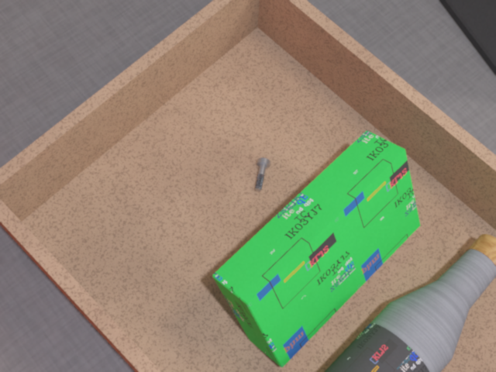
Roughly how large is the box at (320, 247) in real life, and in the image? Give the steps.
Physical size ≈ 17.2 cm
Opposite edges: (241, 327), (407, 161)
Apparent size = √((407 − 241)² + (327 − 161)²) = 235 px
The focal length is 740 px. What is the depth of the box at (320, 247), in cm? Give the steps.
Distance from the camera = focal length × physical size / apparent size = 740 × 17.2 / 235 = 54.2 cm
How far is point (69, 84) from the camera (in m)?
0.661
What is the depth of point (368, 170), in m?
0.529
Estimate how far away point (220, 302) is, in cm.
58.4
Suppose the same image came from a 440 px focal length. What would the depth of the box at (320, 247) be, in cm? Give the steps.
Distance from the camera = focal length × physical size / apparent size = 440 × 17.2 / 235 = 32.2 cm
